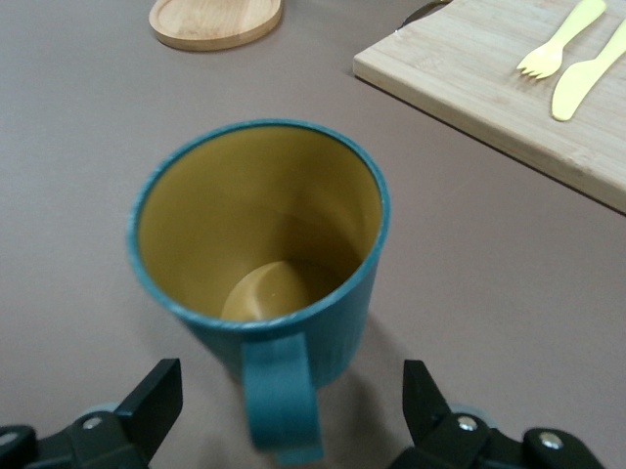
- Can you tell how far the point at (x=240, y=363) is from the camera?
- 13.2 centimeters
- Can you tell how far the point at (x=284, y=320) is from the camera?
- 10.1 centimeters
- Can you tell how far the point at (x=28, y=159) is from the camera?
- 28.7 centimeters
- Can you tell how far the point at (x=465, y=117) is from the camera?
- 27.4 centimeters
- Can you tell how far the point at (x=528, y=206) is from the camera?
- 23.6 centimeters
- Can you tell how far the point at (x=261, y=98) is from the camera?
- 31.7 centimeters
